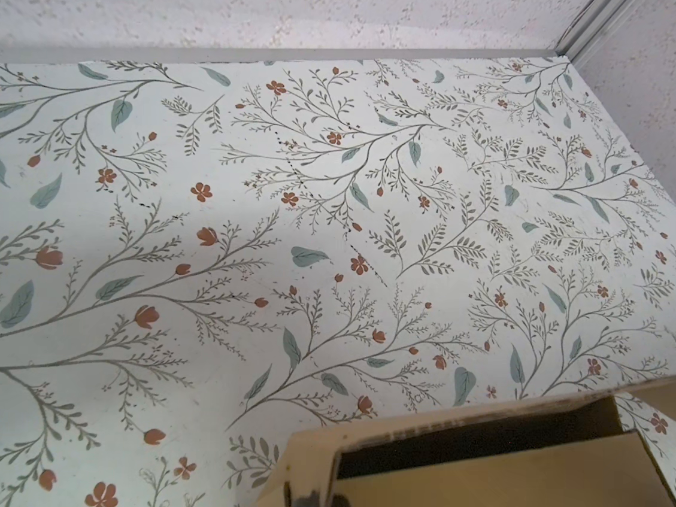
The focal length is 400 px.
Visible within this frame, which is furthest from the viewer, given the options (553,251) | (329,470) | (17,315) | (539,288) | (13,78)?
(553,251)

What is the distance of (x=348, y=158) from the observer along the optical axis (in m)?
0.393

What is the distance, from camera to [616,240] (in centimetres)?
47.2

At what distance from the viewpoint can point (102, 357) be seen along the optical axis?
0.247 m

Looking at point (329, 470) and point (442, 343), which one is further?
point (442, 343)

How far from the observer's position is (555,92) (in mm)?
575

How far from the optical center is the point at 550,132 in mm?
528

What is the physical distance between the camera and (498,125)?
0.497 metres

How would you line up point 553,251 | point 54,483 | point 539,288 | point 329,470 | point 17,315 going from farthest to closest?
point 553,251 > point 539,288 > point 17,315 > point 54,483 > point 329,470

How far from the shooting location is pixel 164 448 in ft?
0.767

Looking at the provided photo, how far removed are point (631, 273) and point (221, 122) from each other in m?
0.455

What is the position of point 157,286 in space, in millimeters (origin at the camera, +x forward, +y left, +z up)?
(278, 128, -22)

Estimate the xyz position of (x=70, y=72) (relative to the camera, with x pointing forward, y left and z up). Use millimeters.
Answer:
(338, 221, 139)

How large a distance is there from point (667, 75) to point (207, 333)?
70.4cm

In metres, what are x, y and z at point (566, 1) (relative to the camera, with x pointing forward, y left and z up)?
(0.620, -0.327, 0.337)

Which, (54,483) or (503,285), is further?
(503,285)

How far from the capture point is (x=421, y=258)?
0.365m

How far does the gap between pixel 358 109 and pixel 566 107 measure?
0.319 m

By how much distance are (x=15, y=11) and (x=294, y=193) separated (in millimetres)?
269

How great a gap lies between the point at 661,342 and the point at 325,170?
38.2 centimetres

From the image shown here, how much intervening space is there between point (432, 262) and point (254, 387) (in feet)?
0.621

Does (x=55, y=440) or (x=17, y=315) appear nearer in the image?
(x=55, y=440)

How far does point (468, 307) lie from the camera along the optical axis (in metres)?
0.356
